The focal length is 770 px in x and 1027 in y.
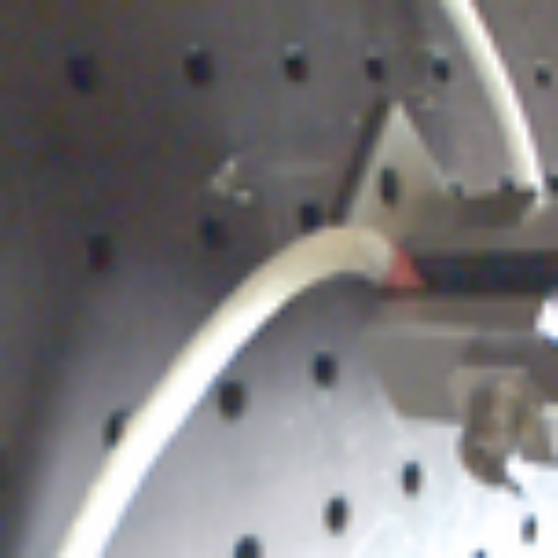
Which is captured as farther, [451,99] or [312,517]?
[451,99]

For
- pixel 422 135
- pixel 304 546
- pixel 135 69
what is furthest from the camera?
pixel 422 135

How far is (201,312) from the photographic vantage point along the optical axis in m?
0.146

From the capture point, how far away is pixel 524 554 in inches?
8.20

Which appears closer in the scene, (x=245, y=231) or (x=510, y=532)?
(x=245, y=231)

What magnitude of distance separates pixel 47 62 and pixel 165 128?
25 mm

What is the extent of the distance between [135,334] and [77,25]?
0.043 meters

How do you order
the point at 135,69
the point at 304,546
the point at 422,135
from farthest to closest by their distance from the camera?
the point at 422,135 > the point at 304,546 > the point at 135,69

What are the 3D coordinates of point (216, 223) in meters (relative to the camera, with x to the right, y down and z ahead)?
(-0.012, -0.008, 0.150)

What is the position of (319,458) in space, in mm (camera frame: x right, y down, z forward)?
(9, 29, 162)

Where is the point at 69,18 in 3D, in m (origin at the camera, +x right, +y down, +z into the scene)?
(-0.037, -0.035, 0.131)

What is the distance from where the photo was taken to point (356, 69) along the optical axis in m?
0.173

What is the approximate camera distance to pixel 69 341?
0.423ft

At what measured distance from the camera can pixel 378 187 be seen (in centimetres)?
17.2

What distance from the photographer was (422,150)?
7.11 inches

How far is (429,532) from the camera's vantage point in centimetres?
18.3

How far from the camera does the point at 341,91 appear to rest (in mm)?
170

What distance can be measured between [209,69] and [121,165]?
0.025 meters

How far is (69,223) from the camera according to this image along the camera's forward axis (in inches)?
5.11

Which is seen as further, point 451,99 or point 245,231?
point 451,99

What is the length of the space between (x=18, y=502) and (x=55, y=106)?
0.051 meters
